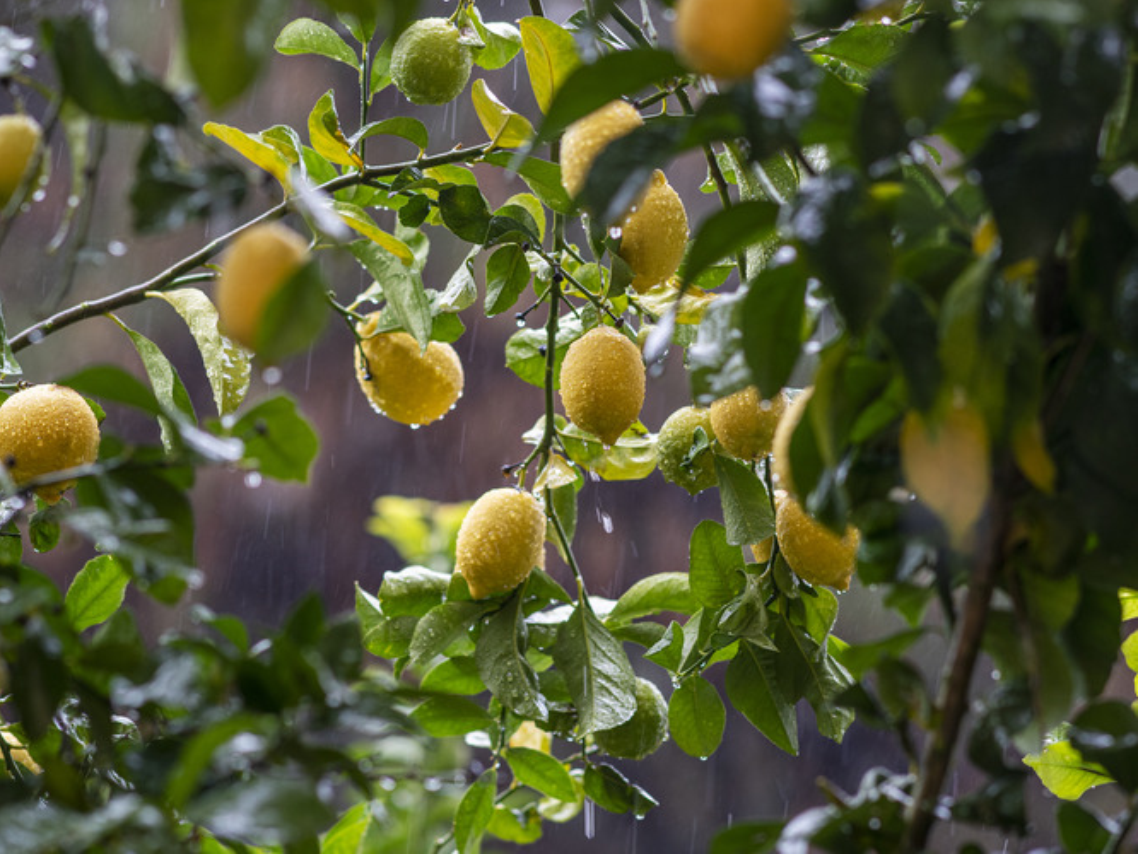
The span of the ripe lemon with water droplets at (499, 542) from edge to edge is 69 millimeters.
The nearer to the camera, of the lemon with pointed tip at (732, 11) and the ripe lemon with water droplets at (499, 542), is the lemon with pointed tip.
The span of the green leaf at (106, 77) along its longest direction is 84 millimeters.
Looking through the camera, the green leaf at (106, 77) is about 957 millimeters away.
